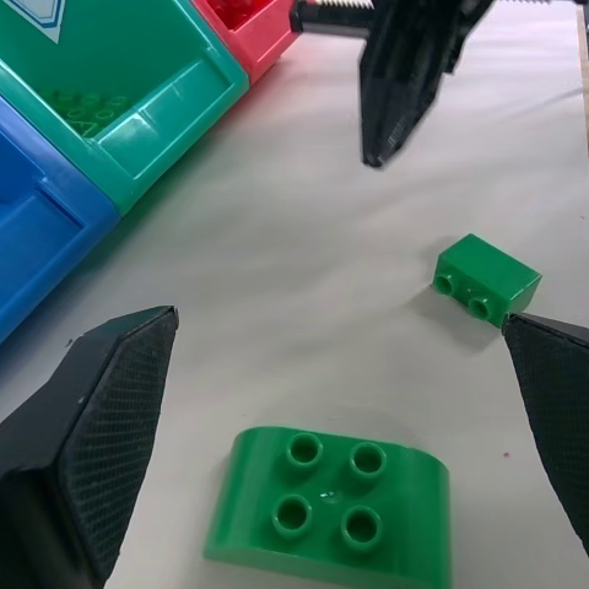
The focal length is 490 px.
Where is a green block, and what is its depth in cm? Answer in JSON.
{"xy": [339, 509], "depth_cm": 11.2}
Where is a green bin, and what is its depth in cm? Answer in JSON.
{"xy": [93, 97], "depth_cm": 28.6}
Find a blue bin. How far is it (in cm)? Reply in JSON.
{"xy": [9, 215], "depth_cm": 15.6}
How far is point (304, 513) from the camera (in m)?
0.113
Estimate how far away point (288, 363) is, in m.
0.167
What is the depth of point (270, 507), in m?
0.116
